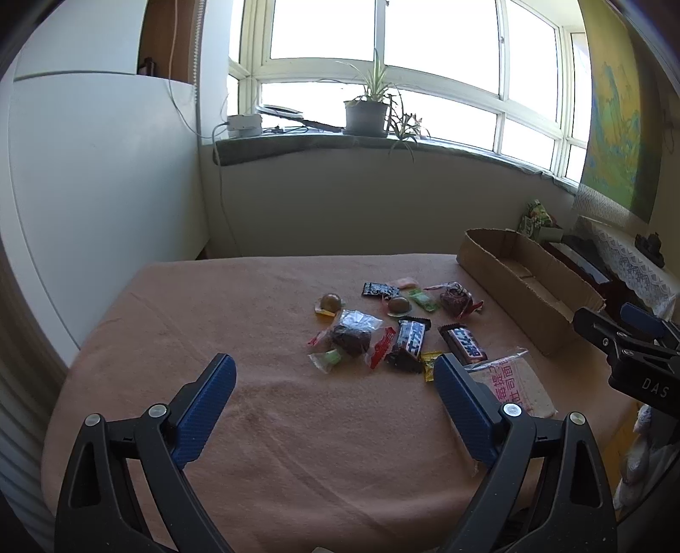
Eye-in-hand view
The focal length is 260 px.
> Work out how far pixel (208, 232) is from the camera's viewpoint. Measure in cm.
78.6 cm.
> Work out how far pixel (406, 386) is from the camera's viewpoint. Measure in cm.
23.7 cm.
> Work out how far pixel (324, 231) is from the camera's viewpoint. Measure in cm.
82.1 cm.
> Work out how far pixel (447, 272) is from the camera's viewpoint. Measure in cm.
41.5 cm.
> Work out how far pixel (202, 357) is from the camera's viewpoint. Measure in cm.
25.4 cm.
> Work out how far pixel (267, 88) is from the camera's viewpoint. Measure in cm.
113.4 cm.
